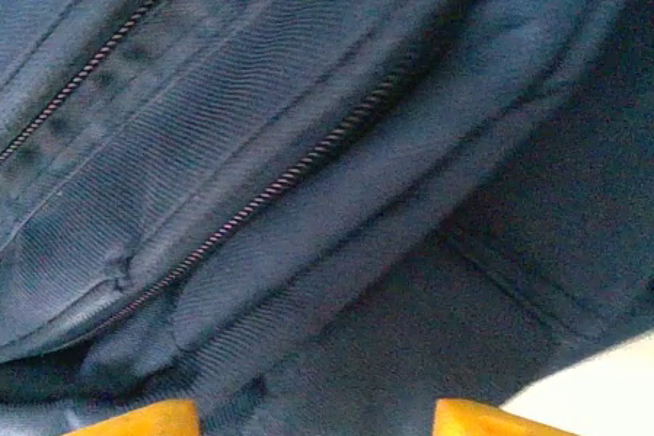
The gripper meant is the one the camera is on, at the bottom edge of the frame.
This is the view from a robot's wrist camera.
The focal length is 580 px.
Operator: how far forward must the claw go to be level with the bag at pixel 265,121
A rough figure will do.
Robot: approximately 1 in
